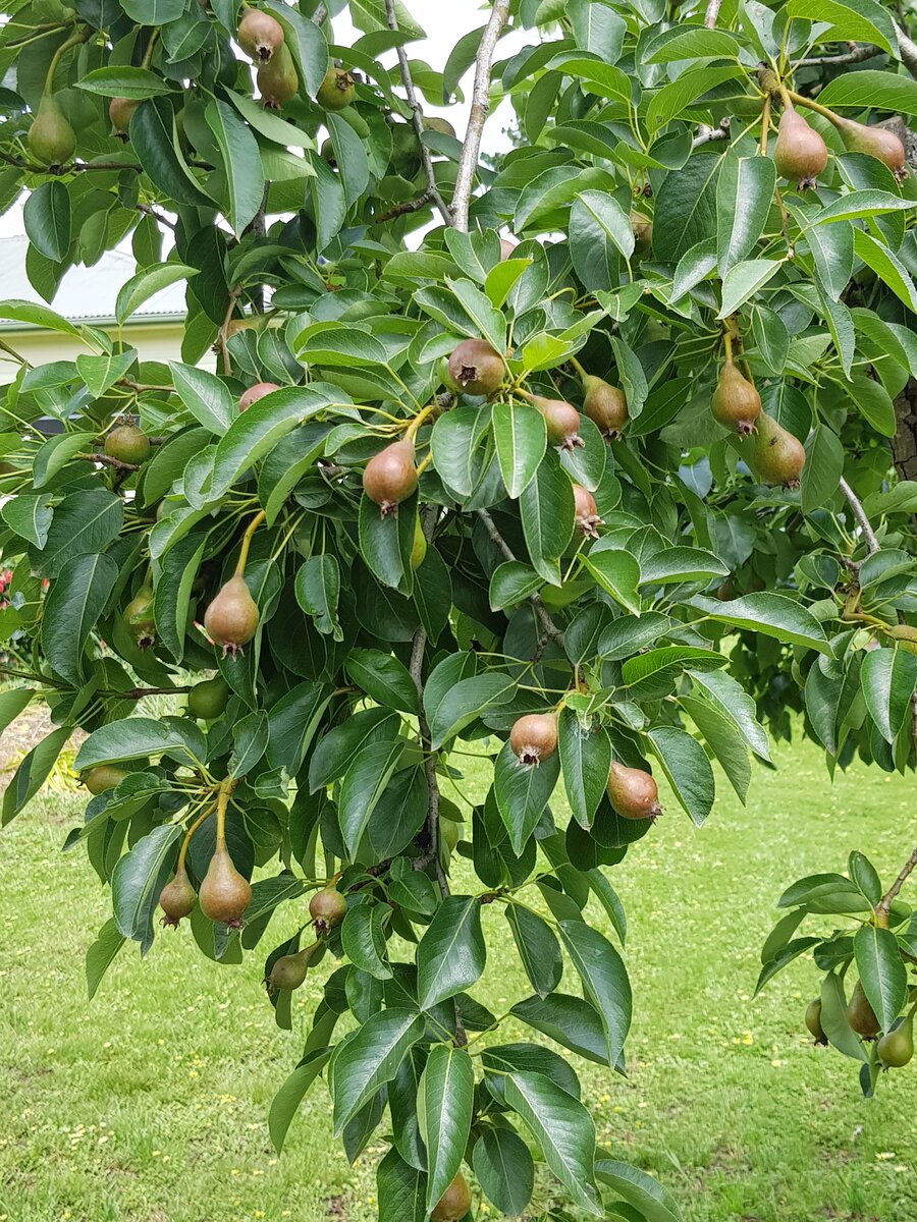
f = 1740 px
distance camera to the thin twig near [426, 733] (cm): 95.2
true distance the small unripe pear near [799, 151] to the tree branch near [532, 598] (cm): 25.8
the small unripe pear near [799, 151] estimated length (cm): 4.0
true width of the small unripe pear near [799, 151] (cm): 2.5
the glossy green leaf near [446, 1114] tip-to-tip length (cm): 7.7
